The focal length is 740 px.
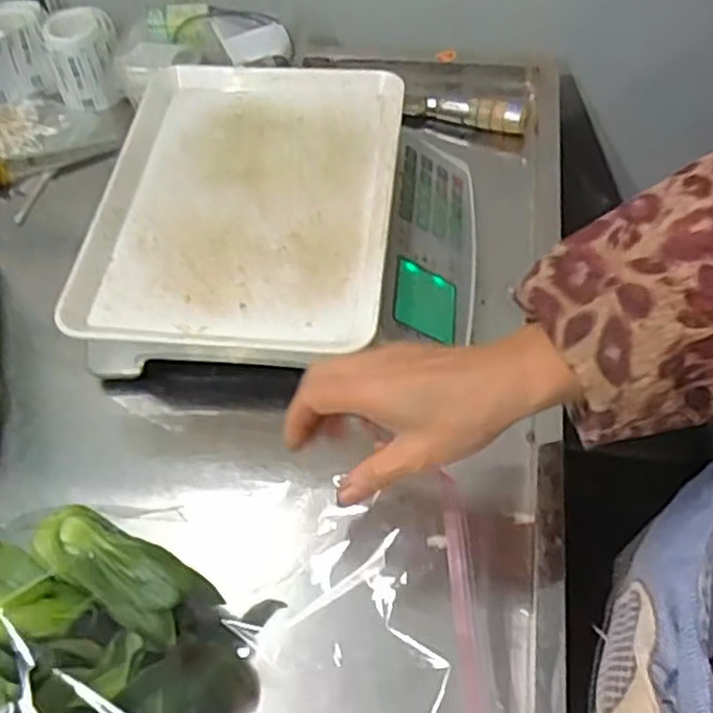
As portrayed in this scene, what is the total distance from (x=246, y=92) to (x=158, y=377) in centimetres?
24.5

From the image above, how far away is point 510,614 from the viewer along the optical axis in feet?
1.51

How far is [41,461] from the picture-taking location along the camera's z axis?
1.802ft

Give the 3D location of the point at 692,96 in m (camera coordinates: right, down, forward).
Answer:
(0.361, -0.279, 0.814)

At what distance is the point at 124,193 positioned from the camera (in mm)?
549

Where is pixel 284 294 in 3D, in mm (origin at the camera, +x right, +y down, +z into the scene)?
(-48, -41, 498)

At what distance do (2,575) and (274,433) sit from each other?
0.634 feet

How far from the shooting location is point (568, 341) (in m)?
0.35

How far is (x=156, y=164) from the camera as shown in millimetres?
574

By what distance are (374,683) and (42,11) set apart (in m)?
0.67

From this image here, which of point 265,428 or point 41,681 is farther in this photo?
point 265,428

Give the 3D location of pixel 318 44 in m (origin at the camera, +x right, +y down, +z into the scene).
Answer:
(-0.038, -0.310, 0.757)

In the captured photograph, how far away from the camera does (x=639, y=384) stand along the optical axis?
348 mm

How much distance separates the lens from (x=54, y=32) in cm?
69.7

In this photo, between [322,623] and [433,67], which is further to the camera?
[433,67]

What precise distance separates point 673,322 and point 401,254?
0.23 m

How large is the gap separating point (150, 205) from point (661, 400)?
37.4 cm

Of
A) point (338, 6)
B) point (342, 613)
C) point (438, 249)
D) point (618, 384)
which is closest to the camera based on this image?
point (618, 384)

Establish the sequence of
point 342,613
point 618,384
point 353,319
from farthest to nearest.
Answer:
point 353,319
point 342,613
point 618,384

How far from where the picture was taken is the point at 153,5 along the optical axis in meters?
0.72

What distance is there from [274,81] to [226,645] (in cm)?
43.3

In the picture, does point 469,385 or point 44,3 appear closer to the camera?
point 469,385

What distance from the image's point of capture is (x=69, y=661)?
37.1cm
